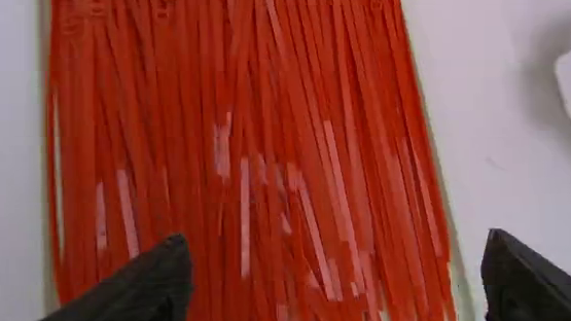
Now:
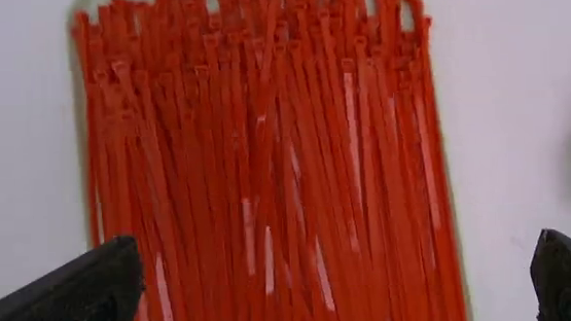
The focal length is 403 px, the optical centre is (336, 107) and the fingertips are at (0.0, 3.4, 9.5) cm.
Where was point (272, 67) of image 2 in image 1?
out of view
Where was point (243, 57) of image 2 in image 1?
out of view
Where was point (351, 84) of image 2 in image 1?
out of view
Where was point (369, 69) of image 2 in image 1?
out of view
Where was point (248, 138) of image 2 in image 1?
[224, 39]
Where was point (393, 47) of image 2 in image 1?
out of view
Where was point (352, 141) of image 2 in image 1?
[327, 47]
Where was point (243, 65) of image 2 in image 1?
out of view
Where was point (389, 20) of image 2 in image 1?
out of view
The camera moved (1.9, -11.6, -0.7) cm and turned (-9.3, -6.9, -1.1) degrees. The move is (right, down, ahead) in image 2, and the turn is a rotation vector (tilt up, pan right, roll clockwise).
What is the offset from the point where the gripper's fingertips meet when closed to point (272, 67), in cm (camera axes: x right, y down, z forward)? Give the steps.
Match in image 1: out of view, so can't triangulate
Estimated depth ≈ 29.3 cm
Right of the camera = (x - centre x) * depth / focal length = (272 - 336) * 29.3 / 403 = -4.7 cm
Down from the camera = (y - centre y) * depth / focal length = (67 - 107) * 29.3 / 403 = -2.9 cm
Offset = (right, down, depth) - fingertips = (-4.7, -2.9, 29.3) - (0.0, 3.4, 9.5) = (-4.7, -6.3, 19.8) cm
Between the fingers? no
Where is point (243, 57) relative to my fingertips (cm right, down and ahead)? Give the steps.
Match in image 1: out of view, so can't triangulate
Estimated depth ≈ 29.3 cm
Right of the camera = (x - centre x) * depth / focal length = (243 - 336) * 29.3 / 403 = -6.8 cm
Down from the camera = (y - centre y) * depth / focal length = (57 - 107) * 29.3 / 403 = -3.6 cm
Offset = (right, down, depth) - fingertips = (-6.8, -3.6, 29.3) - (0.0, 3.4, 9.5) = (-6.8, -7.0, 19.8) cm
Between the fingers? no
